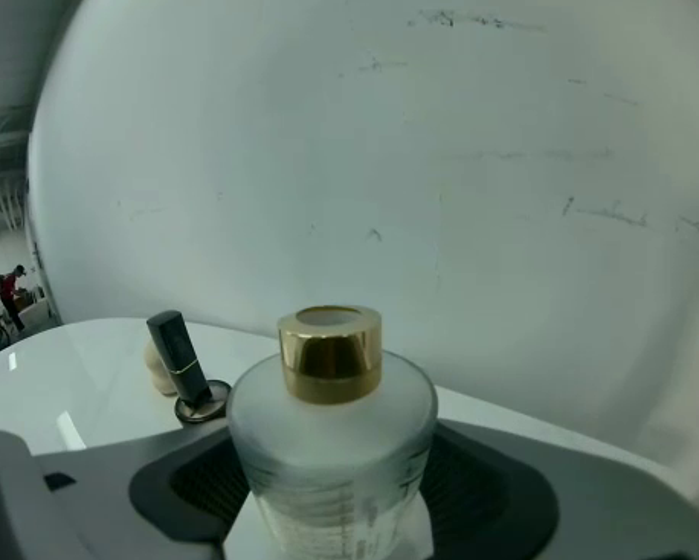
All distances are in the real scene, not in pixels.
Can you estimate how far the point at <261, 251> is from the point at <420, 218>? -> About 6.5 inches apart.
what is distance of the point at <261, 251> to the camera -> It's roughly 9.5 inches from the lens.
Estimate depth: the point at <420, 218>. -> 7.1 inches.
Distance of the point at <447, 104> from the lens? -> 5.9 inches or so.
